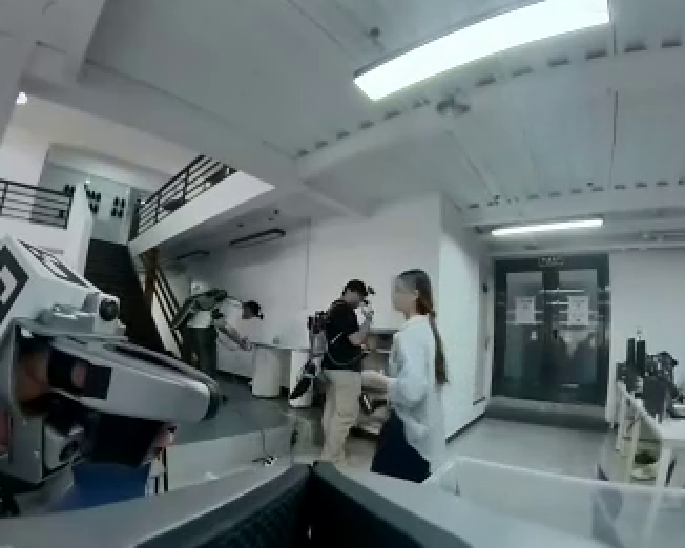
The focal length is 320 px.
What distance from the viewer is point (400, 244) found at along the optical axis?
3465 millimetres

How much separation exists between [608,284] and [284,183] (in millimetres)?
4599

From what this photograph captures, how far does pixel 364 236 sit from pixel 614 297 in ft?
12.146

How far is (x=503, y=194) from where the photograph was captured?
3.720 meters

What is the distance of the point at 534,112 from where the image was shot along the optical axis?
2227 mm

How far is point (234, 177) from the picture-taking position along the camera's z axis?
11.025ft

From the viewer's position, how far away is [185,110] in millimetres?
2225

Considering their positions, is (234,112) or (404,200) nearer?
(234,112)

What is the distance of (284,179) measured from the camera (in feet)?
9.789

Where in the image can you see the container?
(675, 525)

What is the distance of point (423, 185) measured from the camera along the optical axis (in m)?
3.607

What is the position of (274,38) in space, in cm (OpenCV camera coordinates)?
(-38.2, -141.1, 167.3)

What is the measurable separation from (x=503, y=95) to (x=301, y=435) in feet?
11.152

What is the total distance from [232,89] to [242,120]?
39.2cm

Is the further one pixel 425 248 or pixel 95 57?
pixel 425 248

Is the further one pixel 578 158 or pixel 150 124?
pixel 578 158

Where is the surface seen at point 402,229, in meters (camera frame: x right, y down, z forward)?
(0.656, -0.488, 3.478)

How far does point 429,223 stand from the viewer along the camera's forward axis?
331.4cm
